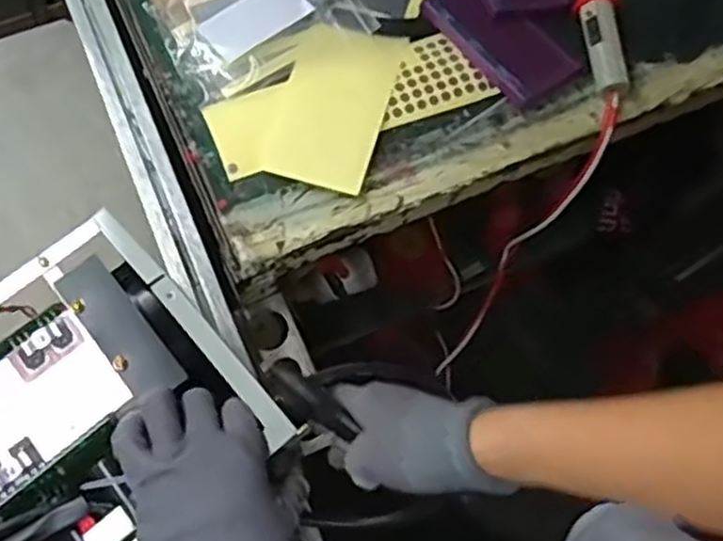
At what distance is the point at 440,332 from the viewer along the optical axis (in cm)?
120.2

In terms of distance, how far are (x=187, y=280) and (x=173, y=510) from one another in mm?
288

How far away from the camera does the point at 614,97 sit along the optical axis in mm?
745

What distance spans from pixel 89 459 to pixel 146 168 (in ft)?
1.03

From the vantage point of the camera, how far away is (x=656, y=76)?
77.6 cm

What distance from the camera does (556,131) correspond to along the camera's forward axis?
0.75 m

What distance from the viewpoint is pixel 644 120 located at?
788mm

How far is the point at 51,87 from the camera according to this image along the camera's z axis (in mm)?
716

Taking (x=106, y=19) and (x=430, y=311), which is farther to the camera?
(x=430, y=311)

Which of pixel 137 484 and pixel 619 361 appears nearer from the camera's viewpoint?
pixel 137 484

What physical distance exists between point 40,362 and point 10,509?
97 millimetres

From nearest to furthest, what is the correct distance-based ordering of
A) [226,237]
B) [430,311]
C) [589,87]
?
[226,237] < [589,87] < [430,311]

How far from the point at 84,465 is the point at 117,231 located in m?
0.17

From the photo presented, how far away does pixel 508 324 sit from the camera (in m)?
1.56

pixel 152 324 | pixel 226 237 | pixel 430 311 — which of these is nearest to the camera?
pixel 152 324

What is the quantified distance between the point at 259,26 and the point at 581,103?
0.33 meters

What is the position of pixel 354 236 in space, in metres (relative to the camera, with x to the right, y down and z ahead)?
(-0.008, -0.032, 0.699)

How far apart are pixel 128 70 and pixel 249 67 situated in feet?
0.44

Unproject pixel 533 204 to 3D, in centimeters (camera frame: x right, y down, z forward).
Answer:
(24.8, -9.8, 113.5)

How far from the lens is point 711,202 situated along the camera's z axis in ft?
4.66

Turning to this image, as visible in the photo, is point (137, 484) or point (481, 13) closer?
point (137, 484)

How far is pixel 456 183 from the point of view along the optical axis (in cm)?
71.2

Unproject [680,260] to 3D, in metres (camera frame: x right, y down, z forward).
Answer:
(0.589, -0.022, 1.484)
